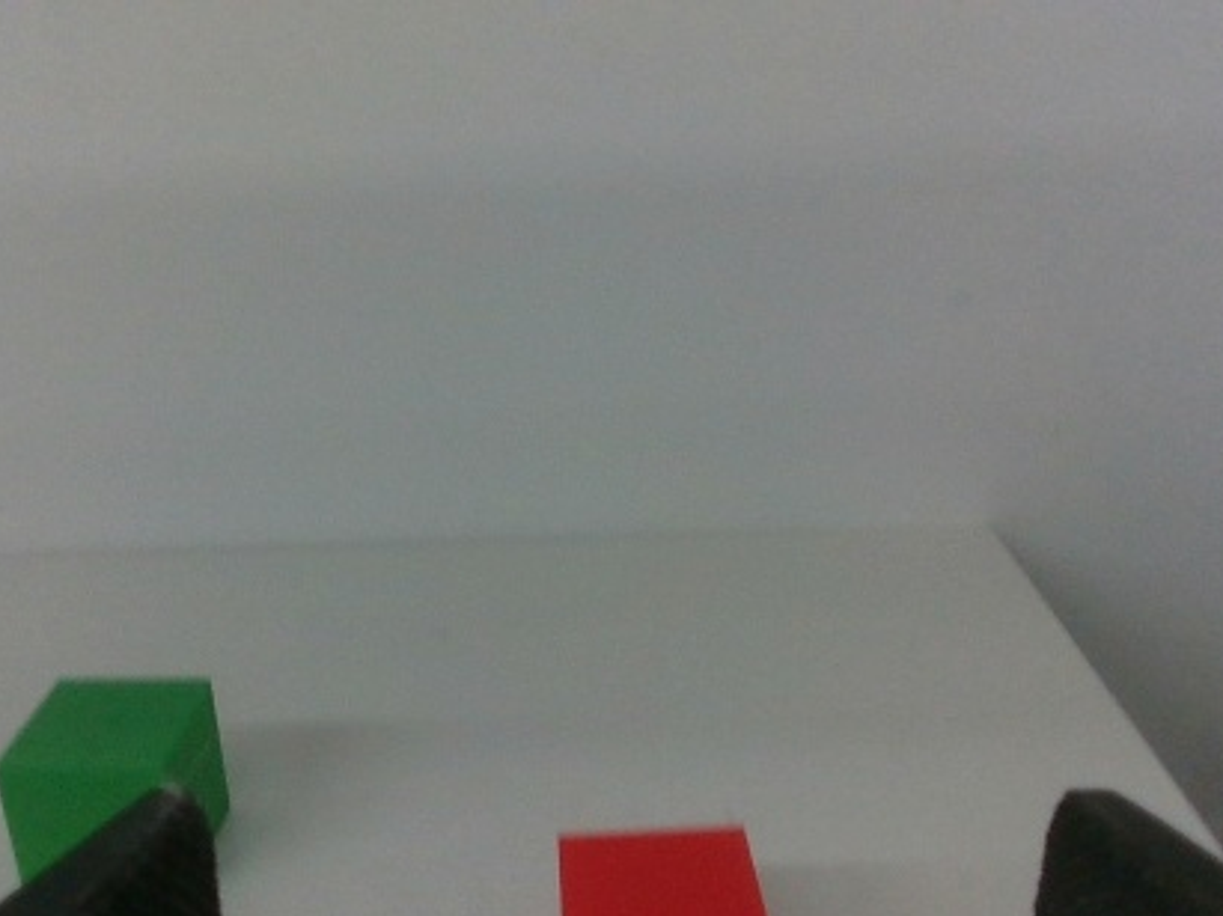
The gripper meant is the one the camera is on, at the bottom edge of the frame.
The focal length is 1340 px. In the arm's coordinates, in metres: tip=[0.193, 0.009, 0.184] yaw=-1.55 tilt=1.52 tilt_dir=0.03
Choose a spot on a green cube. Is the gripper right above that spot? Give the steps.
Green cube: at (114, 771)
Spot straight below the gripper: below the image
Error right in the image ~ -0.135 m
Error up in the image ~ 0.232 m
Image right, in the arm's axes = (cos(yaw), sin(yaw)) = (cos(-1.55), sin(-1.55)) = (0.021, -1.000)
Image up, in the arm's axes = (-sin(yaw), cos(yaw)) = (1.000, 0.021)
Move = error right * image right + error up * image up = -0.135 * (0.021, -1.000) + 0.232 * (1.000, 0.021) = (0.229, 0.140) m
Target = tip + move = (0.193, 0.009) + (0.229, 0.140) = (0.422, 0.149) m
Length of the move = sqrt(0.229**2 + 0.140**2) = 0.268 m
Lined up (within 0.02 m)? 0.268 >= 0.02, so no
